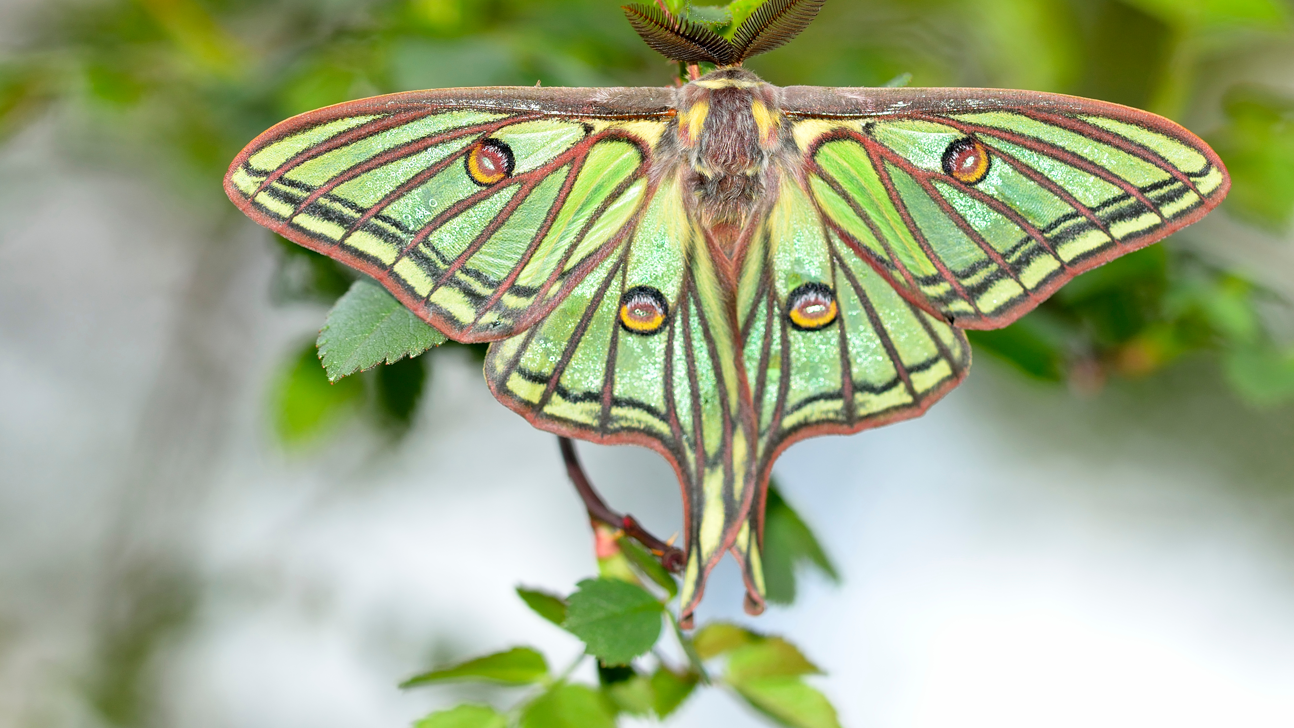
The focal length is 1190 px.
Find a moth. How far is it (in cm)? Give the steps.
Location: (721, 245)
Endpoints: (262, 222), (1225, 192)
Span in the image = sqrt((1225 - 262)^2 + (222 - 192)^2) = 963 px
Real span: about 7.7 cm
Depth = focal length * real span / span in the image = 1190 * 7.7 / 963 = 9.5 cm
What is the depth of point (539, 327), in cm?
9.4
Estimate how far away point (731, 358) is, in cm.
9.7
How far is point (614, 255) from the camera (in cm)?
9.8
